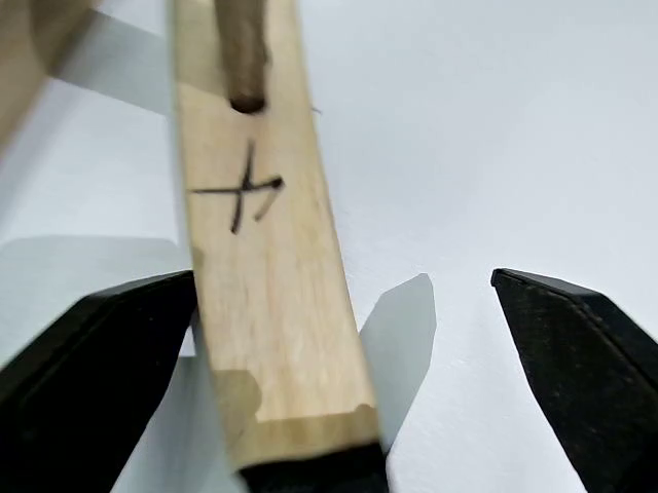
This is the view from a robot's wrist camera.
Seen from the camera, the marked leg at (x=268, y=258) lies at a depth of 3.0 in.
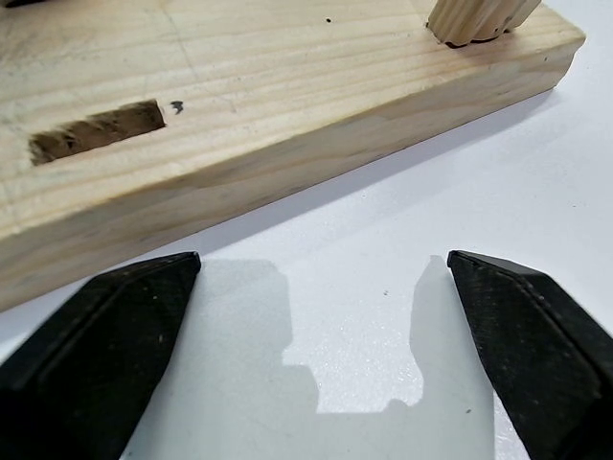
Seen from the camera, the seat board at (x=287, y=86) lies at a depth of 4.0 in.
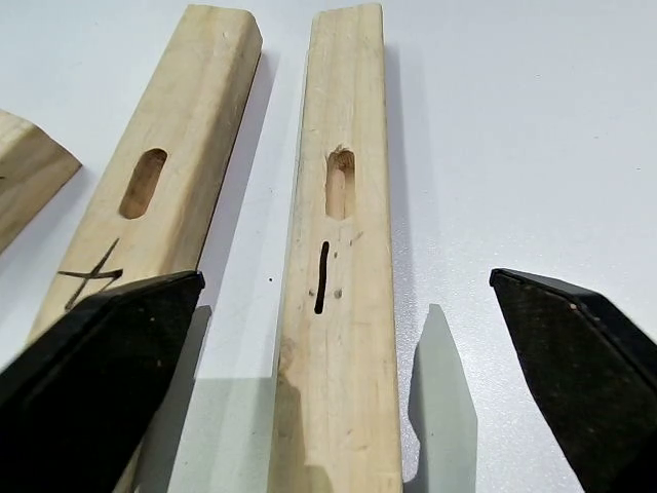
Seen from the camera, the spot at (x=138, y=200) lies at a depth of 4.5 in.
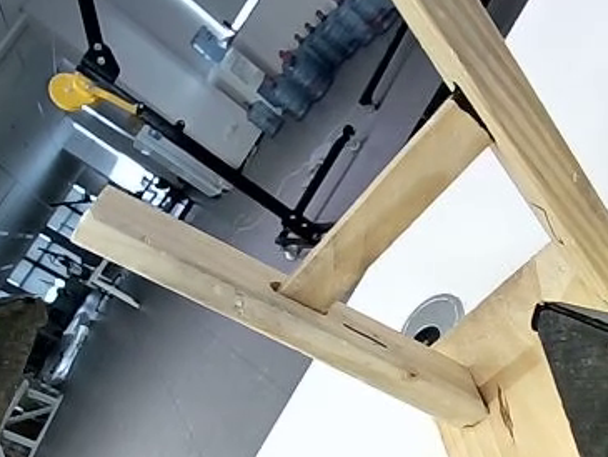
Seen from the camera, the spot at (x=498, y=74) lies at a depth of 6.8 in.
